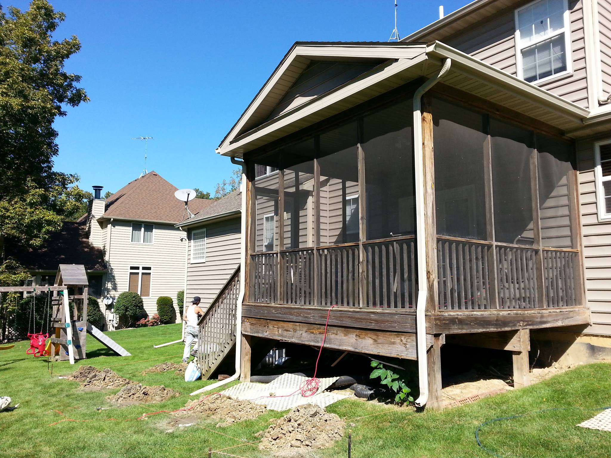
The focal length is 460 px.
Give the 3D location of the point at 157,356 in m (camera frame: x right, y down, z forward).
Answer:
(-4.13, 3.56, 12.83)

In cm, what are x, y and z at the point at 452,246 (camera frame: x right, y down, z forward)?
(190, 23, 592)

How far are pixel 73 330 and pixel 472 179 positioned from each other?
451 inches

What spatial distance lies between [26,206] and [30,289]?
731 cm

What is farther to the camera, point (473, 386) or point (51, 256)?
point (51, 256)

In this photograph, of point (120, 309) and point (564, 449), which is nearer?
point (564, 449)

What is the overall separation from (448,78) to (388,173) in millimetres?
3073

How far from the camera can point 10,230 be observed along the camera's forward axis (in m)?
17.9

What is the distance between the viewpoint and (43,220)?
18484mm

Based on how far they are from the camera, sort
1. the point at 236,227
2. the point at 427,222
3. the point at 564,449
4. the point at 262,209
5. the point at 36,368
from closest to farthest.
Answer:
1. the point at 564,449
2. the point at 427,222
3. the point at 262,209
4. the point at 36,368
5. the point at 236,227

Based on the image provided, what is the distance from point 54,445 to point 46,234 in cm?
1623

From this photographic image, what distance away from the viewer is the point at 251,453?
4.87 meters

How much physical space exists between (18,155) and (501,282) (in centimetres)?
1994

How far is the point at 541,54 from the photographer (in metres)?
9.20

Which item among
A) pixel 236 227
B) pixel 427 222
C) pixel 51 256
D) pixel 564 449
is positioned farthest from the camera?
pixel 51 256

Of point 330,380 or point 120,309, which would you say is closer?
point 330,380

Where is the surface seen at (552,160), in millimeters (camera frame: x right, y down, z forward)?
(4121, -1145, 7652)

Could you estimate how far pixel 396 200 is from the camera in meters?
10.3

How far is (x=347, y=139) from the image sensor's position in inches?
293

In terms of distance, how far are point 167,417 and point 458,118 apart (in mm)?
5912

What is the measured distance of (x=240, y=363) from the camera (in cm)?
877

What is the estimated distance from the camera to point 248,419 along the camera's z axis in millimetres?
6199

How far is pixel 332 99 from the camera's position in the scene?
6.88 meters
